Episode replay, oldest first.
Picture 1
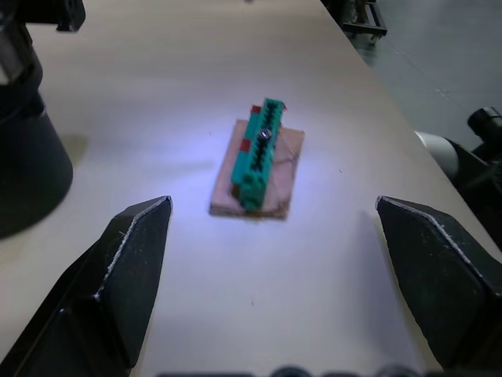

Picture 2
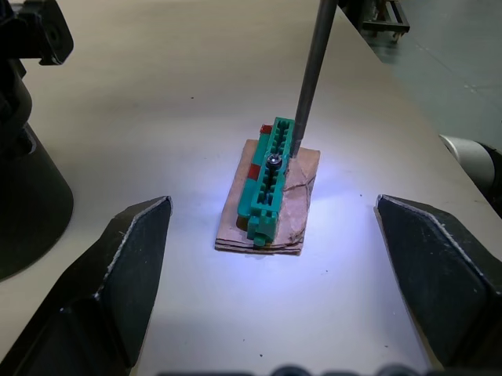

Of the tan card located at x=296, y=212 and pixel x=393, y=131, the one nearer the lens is the tan card located at x=296, y=212.
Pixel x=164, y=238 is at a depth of 0.100 m.
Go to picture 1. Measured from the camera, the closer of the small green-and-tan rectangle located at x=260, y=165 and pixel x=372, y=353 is pixel x=372, y=353.
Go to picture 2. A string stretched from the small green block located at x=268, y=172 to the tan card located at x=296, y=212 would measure 0.018 m.
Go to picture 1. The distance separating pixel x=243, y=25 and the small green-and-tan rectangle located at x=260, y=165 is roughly 0.159 m.
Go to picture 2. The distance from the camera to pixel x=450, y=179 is 0.123 m.
